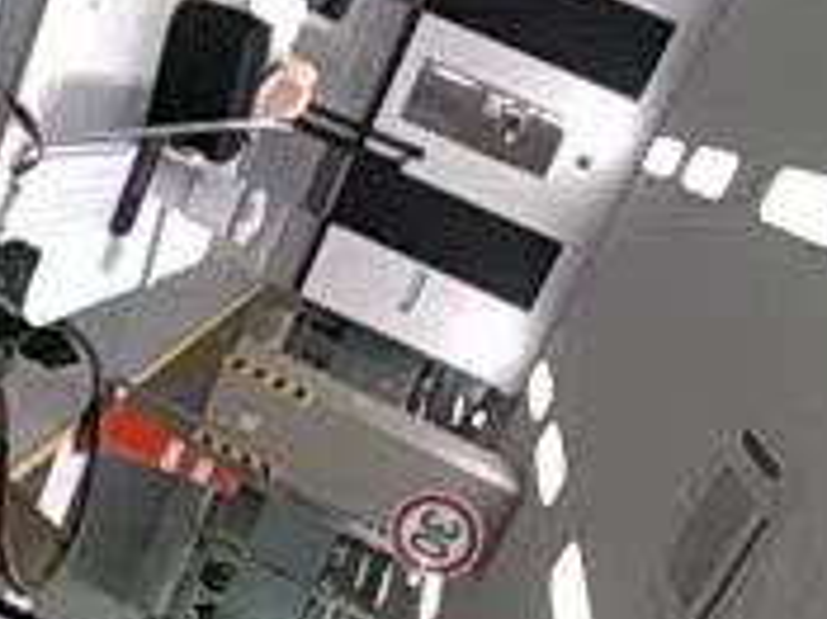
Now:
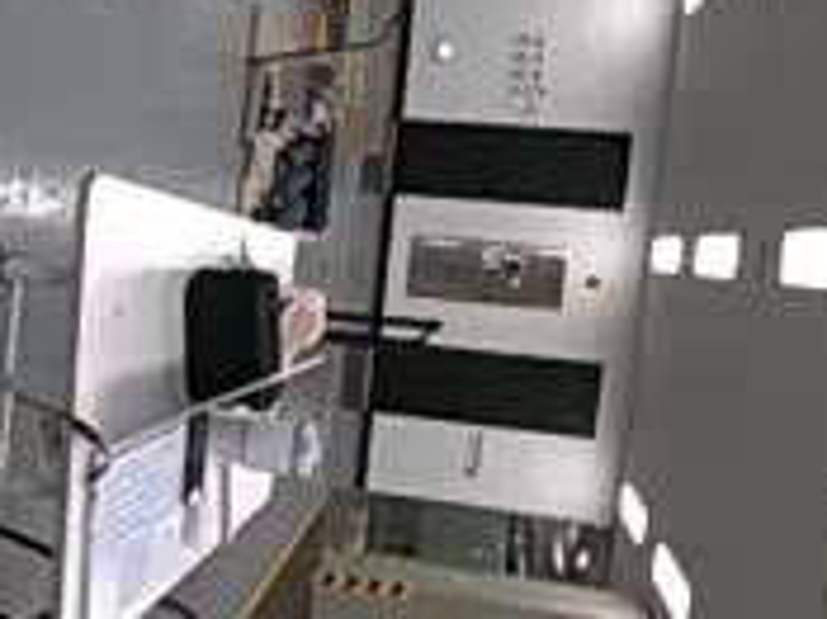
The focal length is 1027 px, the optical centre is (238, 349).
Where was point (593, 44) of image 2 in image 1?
out of view
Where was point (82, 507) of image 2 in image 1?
[2, 196]
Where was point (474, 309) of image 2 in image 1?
[462, 152]
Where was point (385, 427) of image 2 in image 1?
[337, 240]
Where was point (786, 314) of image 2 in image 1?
[753, 247]
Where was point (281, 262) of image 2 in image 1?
[282, 19]
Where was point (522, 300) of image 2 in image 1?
[510, 157]
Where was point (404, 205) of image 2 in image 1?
[428, 24]
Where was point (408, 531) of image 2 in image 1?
[327, 345]
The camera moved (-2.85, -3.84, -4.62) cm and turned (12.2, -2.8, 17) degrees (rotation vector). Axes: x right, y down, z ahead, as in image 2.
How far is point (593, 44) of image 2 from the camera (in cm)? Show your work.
Match in image 1: out of view, so can't triangulate
Depth by eye: about 772.5 cm
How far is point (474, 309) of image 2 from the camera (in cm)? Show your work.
Match in image 1: (462, 152)
Lens distortion: small
Corrected for the turn = (462, 152) rotated by (-12.2, 2.8, -17) degrees = (474, 306)
Shift in y = 306 - 309 = -3 px, too small to triangulate
Depth by eye: about 804.4 cm
